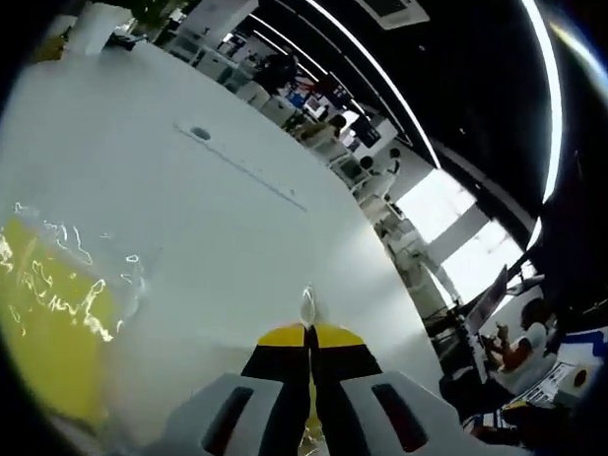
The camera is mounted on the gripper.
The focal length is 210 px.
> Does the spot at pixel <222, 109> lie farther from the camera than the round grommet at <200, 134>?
yes
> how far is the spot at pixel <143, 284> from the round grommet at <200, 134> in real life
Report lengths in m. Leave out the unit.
0.28
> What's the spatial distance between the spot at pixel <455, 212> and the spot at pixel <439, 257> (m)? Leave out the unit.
1.24
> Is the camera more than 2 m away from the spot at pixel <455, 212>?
yes
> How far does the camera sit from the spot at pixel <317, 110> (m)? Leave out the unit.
2.99
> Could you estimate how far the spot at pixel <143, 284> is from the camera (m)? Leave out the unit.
0.11
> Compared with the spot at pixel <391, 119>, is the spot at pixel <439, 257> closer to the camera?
yes
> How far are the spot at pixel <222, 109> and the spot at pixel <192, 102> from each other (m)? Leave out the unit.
0.12
